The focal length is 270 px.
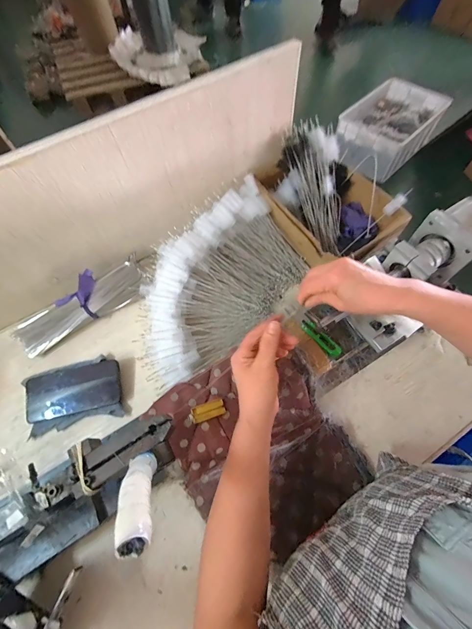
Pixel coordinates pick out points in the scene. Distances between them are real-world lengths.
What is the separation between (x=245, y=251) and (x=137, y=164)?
243mm

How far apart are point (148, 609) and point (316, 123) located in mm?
863

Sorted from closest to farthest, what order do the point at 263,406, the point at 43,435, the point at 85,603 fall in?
the point at 263,406 → the point at 85,603 → the point at 43,435

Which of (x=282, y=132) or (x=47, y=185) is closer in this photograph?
(x=47, y=185)

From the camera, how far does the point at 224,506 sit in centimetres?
28.4

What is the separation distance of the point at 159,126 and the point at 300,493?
1.970 ft

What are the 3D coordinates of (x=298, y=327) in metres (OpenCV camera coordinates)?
(0.109, 0.024, 0.477)

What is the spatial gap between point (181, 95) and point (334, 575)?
59.5 cm

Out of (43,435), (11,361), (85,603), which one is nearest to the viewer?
(85,603)

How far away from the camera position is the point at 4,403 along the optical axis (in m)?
0.49

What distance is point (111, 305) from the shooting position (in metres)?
0.53

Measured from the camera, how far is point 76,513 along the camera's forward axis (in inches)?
14.18

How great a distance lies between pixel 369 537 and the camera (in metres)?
0.24

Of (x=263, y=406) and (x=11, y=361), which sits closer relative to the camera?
(x=263, y=406)

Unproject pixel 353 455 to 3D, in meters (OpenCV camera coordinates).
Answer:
(0.181, 0.217, 0.421)

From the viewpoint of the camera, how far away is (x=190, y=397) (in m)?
0.42

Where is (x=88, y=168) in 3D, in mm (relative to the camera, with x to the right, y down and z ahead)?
(-226, -224, 417)

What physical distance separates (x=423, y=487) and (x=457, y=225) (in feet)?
1.13

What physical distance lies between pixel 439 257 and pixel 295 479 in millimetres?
396

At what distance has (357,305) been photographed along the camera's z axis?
1.080 ft

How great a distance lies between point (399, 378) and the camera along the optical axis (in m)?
0.48

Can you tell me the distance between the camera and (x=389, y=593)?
0.627ft

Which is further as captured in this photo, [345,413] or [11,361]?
[11,361]
